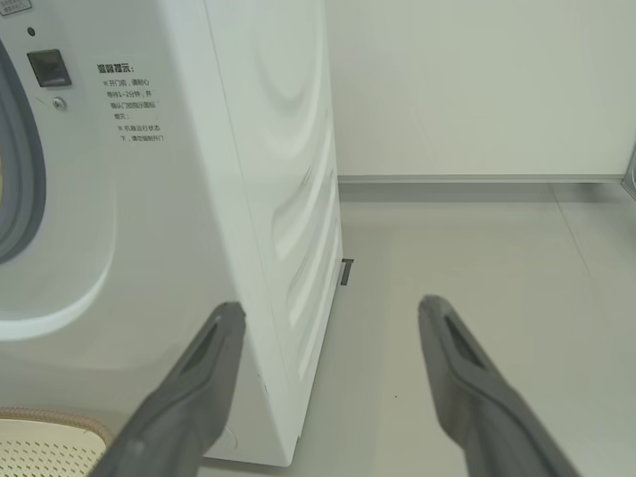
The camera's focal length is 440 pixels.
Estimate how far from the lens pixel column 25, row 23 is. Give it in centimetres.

roughly 27.1 centimetres

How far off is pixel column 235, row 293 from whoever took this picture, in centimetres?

roughly 34.8 centimetres

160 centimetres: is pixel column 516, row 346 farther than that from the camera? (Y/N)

N

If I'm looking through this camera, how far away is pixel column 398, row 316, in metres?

roughly 0.740 metres

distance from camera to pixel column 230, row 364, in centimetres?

roughly 9.3 centimetres

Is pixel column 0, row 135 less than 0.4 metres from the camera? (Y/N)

Y

